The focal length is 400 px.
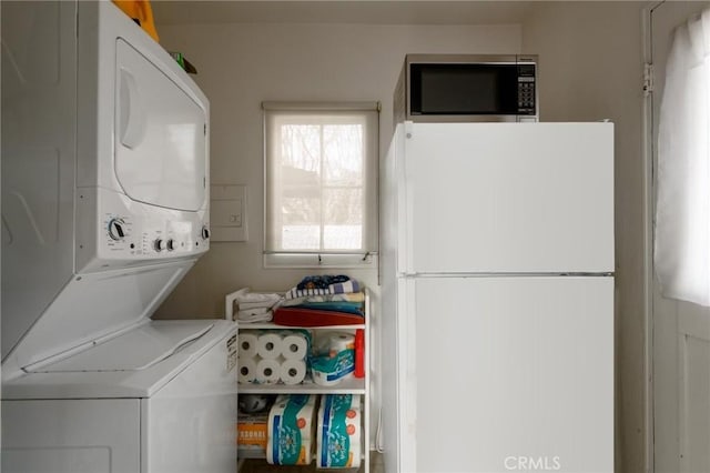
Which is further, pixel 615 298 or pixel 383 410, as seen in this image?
pixel 383 410

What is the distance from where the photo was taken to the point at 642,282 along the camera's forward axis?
1.43m

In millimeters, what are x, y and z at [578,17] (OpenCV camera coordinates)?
(1009, -989, 1825)

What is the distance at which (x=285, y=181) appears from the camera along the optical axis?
2.36 m

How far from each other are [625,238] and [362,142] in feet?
4.60

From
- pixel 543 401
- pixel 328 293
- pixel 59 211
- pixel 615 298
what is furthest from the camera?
pixel 328 293

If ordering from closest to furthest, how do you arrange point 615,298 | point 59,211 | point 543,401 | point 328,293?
point 59,211, point 543,401, point 615,298, point 328,293

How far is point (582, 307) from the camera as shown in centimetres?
129

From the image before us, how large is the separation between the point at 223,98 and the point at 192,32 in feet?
1.38

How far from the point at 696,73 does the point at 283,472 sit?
244 cm

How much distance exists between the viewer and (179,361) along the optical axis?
1.22m

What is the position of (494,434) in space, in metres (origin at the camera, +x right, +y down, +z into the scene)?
(0.44, 0.63, 1.29)

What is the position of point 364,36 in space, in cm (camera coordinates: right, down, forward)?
(5, -117, 236)

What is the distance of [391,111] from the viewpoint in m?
2.36

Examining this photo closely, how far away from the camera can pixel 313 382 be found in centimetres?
206

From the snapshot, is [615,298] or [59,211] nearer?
[59,211]

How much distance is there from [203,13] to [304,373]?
2021mm

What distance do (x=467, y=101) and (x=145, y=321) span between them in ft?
5.12

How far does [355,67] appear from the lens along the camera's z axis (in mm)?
2359

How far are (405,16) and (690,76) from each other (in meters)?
1.50

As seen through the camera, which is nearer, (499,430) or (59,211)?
(59,211)

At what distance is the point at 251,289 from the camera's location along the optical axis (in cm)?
235

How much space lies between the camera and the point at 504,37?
2.37 meters
